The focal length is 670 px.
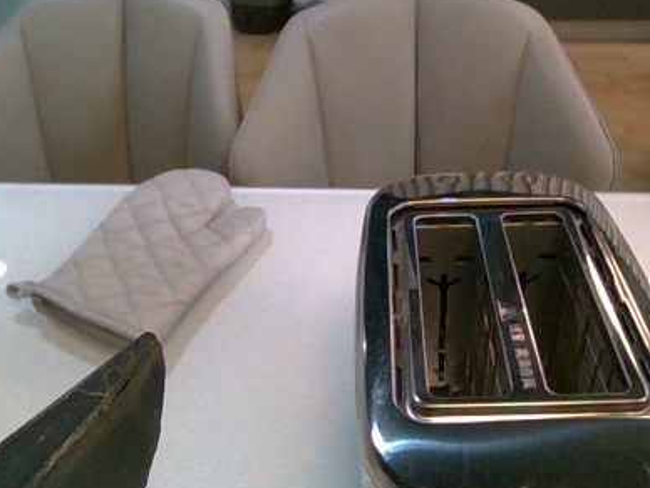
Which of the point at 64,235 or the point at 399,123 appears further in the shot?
the point at 399,123

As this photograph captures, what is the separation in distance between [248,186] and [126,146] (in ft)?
1.001

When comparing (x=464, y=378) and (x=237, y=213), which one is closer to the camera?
(x=464, y=378)

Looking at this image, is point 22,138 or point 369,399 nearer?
point 369,399

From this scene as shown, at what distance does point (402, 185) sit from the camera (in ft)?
1.429

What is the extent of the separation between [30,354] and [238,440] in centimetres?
21.8

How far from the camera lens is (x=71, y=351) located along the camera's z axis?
60.5 centimetres

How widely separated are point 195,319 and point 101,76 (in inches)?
21.30

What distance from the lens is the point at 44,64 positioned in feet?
3.295

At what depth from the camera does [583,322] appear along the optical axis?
36.9cm

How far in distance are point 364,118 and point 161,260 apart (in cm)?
39.3

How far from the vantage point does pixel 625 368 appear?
303 millimetres

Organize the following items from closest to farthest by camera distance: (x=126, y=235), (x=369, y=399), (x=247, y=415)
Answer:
(x=369, y=399), (x=247, y=415), (x=126, y=235)

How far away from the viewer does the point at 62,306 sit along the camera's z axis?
23.36 inches

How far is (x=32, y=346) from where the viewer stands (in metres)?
0.615

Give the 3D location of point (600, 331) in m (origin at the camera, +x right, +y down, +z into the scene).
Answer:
(0.143, 0.045, 0.338)

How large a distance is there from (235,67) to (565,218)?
64.8 centimetres

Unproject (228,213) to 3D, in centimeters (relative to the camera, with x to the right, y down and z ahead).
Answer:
(-10.2, -3.3, 72.9)

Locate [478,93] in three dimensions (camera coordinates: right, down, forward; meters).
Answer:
(0.213, -0.209, 0.901)

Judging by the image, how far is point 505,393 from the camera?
0.305 metres

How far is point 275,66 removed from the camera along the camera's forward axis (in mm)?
887

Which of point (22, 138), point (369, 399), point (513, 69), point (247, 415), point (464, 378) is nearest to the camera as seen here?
point (369, 399)

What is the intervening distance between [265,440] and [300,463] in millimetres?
36
